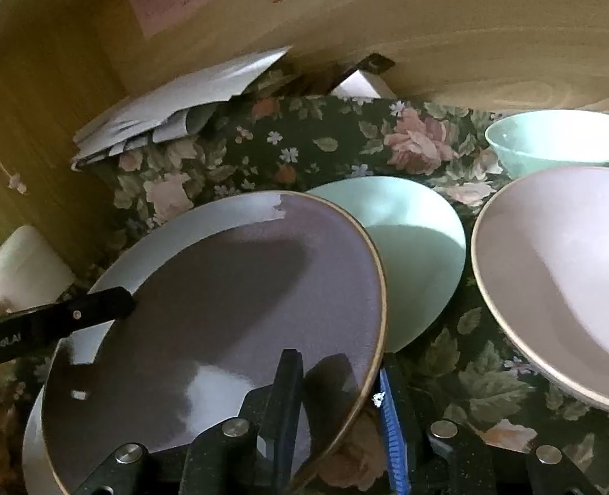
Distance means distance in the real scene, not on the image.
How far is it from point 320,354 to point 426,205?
0.526 ft

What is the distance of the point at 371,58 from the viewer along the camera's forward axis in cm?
28.1

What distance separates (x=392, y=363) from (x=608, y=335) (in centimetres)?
12.7

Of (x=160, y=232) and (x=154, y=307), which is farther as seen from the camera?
(x=160, y=232)

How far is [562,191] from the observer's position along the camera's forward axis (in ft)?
0.520

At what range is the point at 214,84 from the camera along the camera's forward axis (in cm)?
26.5

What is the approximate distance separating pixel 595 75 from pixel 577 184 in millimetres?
196

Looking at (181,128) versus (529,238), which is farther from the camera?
(181,128)

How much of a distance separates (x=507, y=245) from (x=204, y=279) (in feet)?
0.548

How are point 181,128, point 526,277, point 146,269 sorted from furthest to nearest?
point 181,128, point 146,269, point 526,277

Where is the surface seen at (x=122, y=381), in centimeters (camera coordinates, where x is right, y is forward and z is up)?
(-10.2, 16.5, -7.1)

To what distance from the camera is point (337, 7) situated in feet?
0.947

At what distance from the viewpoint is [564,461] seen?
0.051 metres

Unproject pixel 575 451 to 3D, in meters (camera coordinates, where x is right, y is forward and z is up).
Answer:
(0.112, 0.094, -0.083)

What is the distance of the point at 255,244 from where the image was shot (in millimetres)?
199

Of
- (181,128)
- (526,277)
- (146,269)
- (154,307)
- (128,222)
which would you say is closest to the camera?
(526,277)

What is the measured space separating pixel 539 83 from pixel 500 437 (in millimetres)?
321

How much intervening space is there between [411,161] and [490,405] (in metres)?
0.213

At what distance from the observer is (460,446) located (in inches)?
2.50

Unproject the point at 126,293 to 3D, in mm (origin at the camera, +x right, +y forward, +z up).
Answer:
(-111, 197, -26)

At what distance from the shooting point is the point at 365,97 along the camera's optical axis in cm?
27.3

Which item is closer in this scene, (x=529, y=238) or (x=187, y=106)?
(x=529, y=238)

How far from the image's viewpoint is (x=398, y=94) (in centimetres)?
33.2
